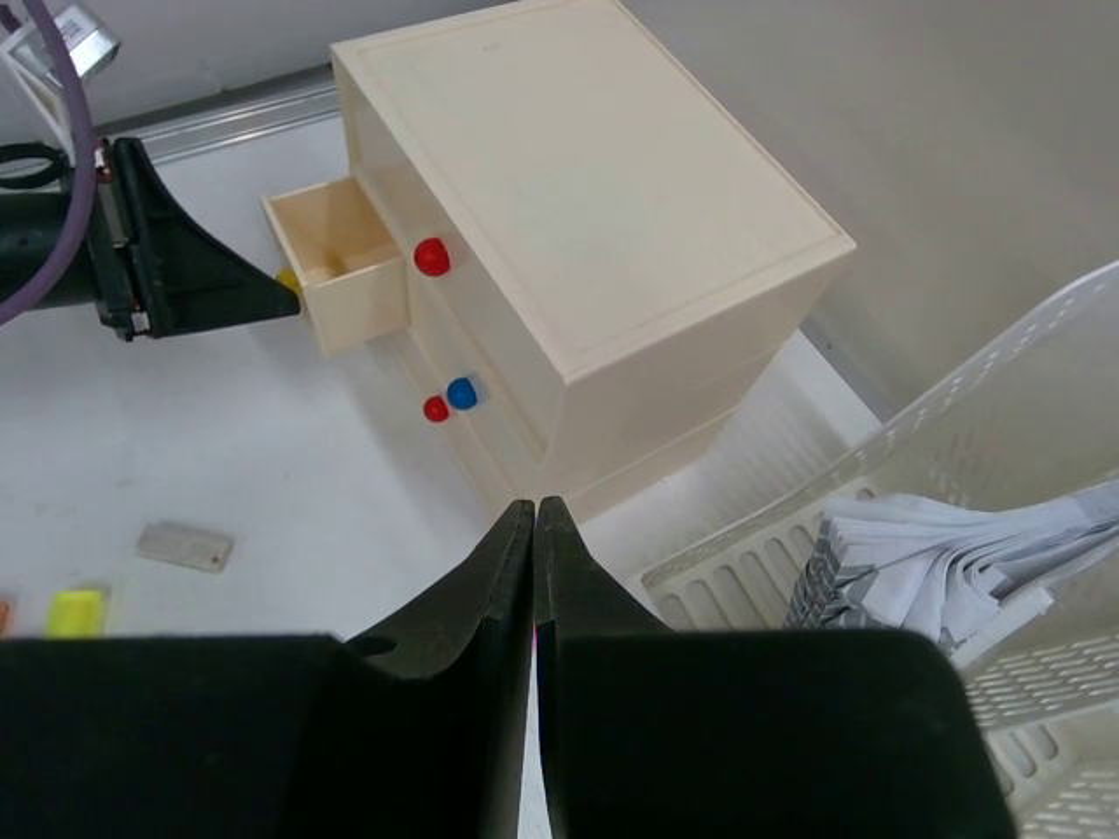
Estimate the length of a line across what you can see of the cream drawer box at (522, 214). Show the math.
True span ~ 30.5 cm
Edge pixels: (355, 40), (721, 423)
Span in pixels = sqrt((721 - 355)**2 + (423 - 40)**2) = 530 px
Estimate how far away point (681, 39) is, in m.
0.632
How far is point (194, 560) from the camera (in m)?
0.443
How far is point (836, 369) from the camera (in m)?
0.611
